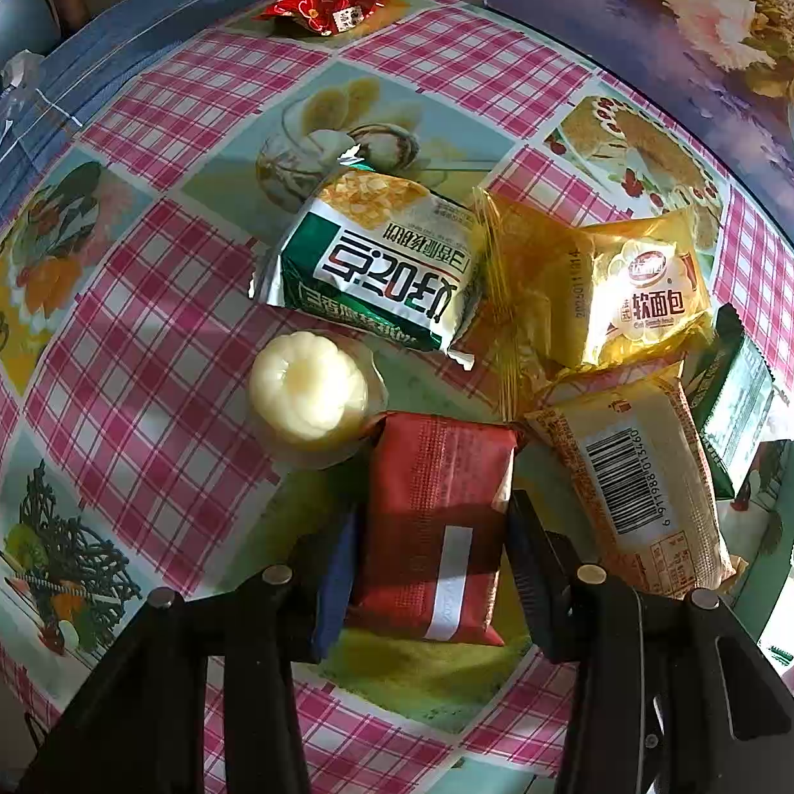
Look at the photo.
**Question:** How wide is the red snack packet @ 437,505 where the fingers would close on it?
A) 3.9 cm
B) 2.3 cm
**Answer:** A

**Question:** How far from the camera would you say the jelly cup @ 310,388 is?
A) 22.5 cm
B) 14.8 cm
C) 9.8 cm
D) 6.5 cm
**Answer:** C

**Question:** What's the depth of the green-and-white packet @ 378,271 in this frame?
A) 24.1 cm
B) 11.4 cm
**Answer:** B

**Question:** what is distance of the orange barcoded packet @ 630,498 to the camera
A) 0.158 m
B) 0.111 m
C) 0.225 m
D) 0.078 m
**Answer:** B

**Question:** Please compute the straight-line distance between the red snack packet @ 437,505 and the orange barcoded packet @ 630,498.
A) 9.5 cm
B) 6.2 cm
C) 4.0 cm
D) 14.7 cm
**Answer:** B

